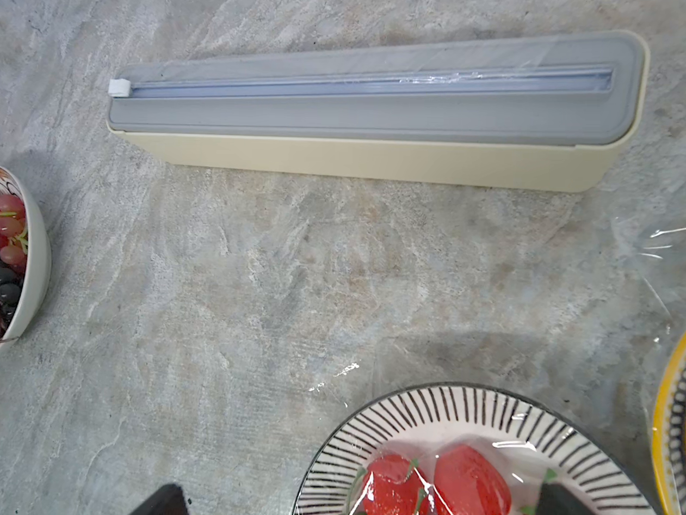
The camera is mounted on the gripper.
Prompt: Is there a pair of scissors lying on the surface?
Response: No, there isn't.

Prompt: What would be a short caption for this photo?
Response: Kitchen wrap dispenser and fruit dishes

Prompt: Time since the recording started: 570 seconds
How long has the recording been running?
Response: 570 seconds

Prompt: How deep is the strawberry plate at x=412, y=415 relative to the fingertips, in the gripper's pointing direction, in mm?
Response: 106

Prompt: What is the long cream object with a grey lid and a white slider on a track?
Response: It is a plastic wrap dispenser with a slide cutter.

Prompt: Is the wrap at x=439, y=512 less than 81 mm from where the fingers end?
Response: no

